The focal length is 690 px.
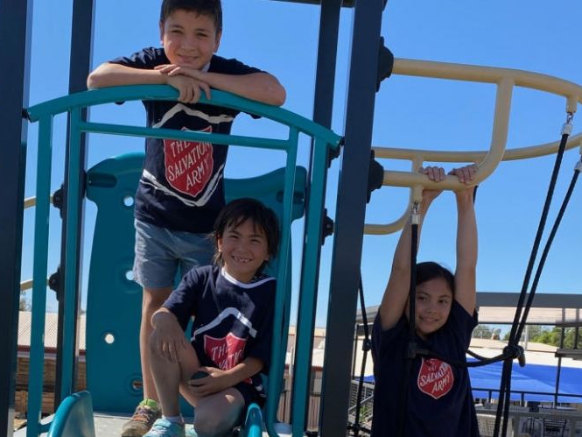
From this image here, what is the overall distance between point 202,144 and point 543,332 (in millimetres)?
63000

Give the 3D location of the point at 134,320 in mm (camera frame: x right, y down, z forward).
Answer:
(-613, 398, 2688)

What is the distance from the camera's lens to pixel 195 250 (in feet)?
7.14

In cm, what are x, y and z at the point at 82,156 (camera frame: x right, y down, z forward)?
(-81, -24, 267)

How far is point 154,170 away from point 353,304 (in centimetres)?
83

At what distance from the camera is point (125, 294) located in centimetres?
269

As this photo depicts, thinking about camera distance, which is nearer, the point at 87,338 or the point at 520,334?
the point at 520,334

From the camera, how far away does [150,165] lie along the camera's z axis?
2180mm

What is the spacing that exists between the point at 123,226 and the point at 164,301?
29.3 inches

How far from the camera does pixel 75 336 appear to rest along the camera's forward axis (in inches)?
79.0

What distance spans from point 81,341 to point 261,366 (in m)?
16.8

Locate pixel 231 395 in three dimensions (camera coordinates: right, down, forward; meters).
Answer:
(-0.16, 0.46, 1.80)

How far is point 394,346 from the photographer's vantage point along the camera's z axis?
85.2 inches

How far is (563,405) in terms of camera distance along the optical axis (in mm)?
18275

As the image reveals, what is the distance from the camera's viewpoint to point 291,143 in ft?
5.97

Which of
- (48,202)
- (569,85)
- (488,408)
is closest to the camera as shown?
(48,202)

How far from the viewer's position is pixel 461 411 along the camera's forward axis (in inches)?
86.2

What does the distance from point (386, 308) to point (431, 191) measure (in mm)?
388

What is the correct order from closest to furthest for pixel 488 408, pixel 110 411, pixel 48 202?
pixel 48 202, pixel 110 411, pixel 488 408

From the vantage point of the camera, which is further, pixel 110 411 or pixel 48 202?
pixel 110 411

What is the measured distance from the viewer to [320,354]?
1421 centimetres

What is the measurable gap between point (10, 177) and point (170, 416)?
74 cm
